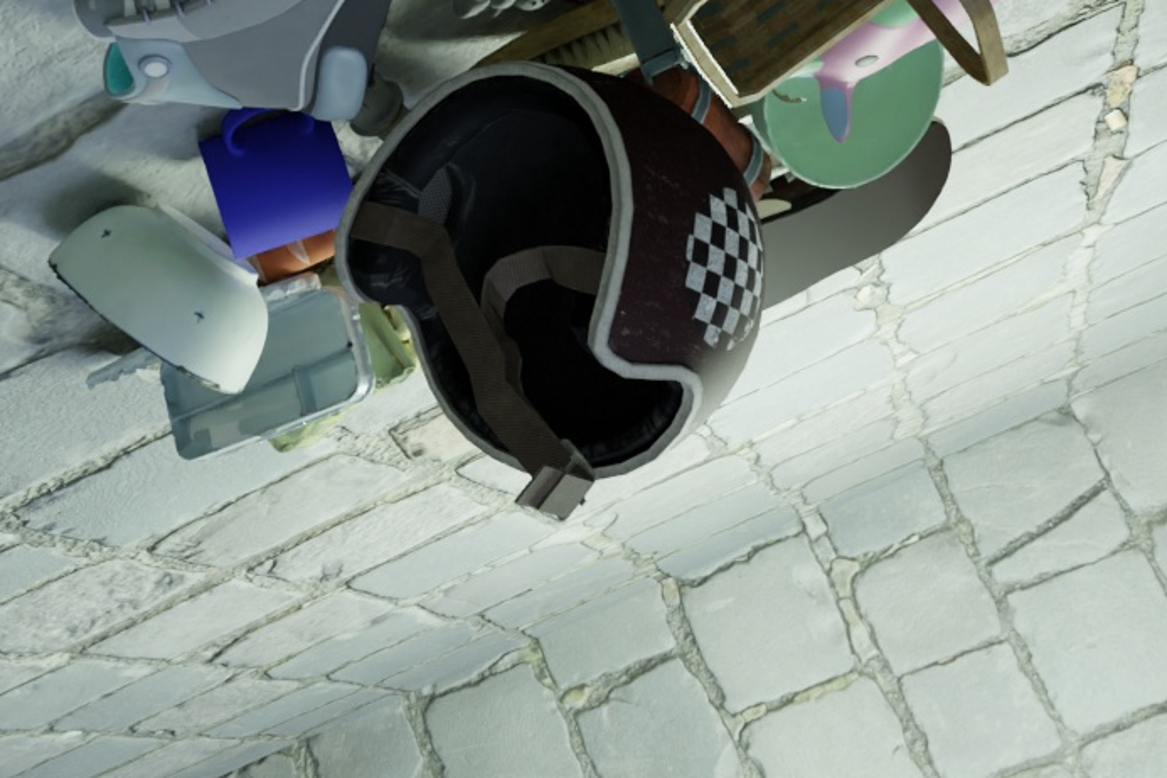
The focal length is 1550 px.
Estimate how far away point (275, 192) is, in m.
0.945
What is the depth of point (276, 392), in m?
1.121
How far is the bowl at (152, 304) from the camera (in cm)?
101.6
